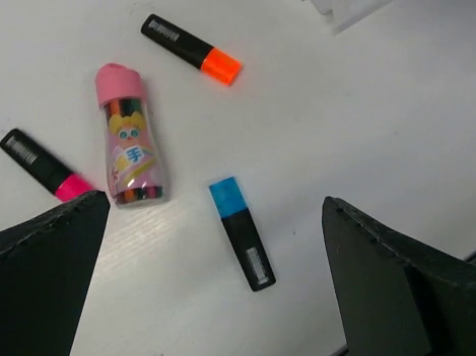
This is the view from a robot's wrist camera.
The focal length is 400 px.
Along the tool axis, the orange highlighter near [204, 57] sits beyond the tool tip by 23.8cm.
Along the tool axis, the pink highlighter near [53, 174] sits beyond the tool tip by 13.2cm.
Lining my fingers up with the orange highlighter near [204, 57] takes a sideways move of 1.9cm left.
